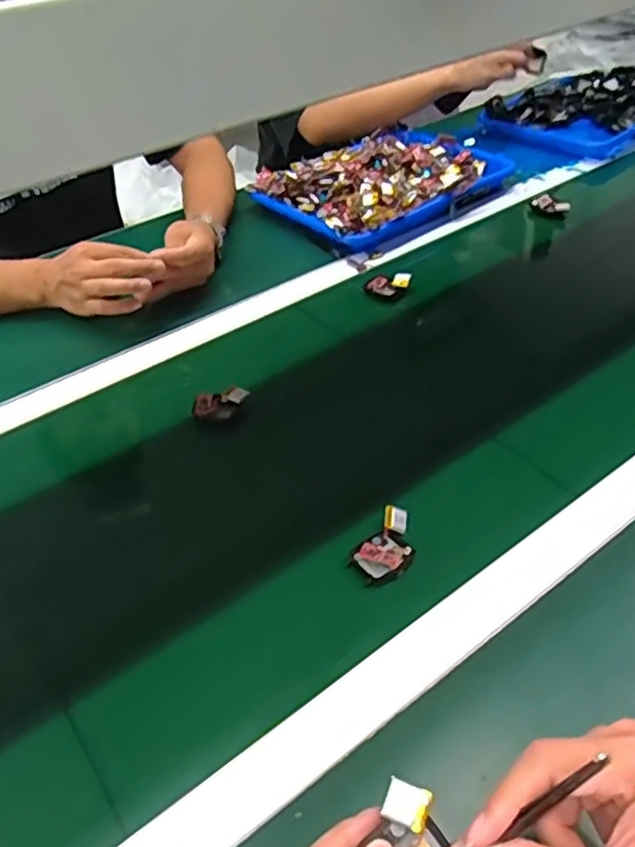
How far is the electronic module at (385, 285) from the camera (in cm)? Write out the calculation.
Edges: (363, 289), (410, 284)
Physical size ≈ 5.7 cm
Size in the image = √((410 − 363)² + (289 − 284)²) = 47 px
Focal length ≈ 670 px
Distance = focal length × physical size / size in the image = 670 × 5.7 / 47 = 81.3 cm
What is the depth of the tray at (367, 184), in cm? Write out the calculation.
Edges: (251, 196), (514, 166)
Physical size ≈ 38.0 cm
Size in the image = √((514 − 251)² + (196 − 166)²) = 265 px
Distance = focal length × physical size / size in the image = 670 × 38.0 / 265 = 96.1 cm
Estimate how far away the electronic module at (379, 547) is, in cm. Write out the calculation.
Edges: (408, 513), (362, 575)
Physical size ≈ 6.0 cm
Size in the image = √((408 − 362)² + (575 − 513)²) = 77 px
Distance = focal length × physical size / size in the image = 670 × 6.0 / 77 = 52.2 cm
